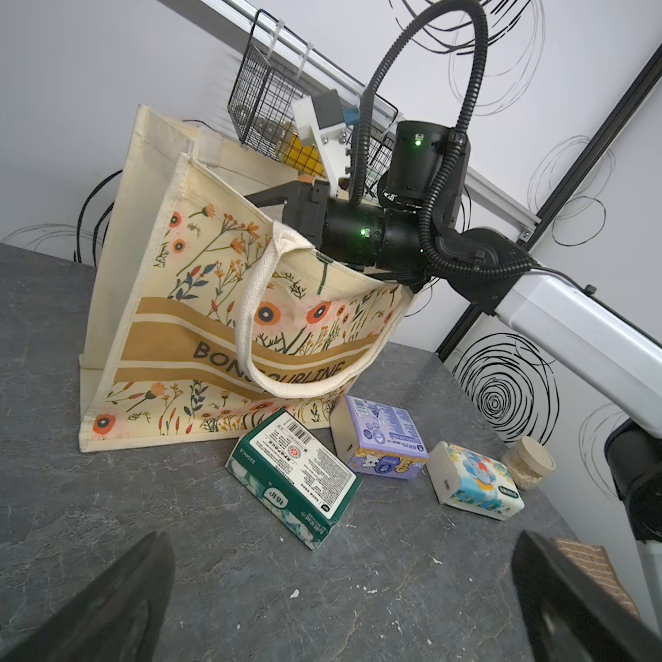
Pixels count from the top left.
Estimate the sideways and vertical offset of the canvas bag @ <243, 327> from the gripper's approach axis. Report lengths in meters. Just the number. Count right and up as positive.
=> [-0.085, -0.048]
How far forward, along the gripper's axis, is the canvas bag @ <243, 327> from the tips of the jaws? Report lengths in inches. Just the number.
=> 8.7
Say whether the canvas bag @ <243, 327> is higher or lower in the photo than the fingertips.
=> higher
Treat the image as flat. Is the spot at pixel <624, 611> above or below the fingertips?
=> below
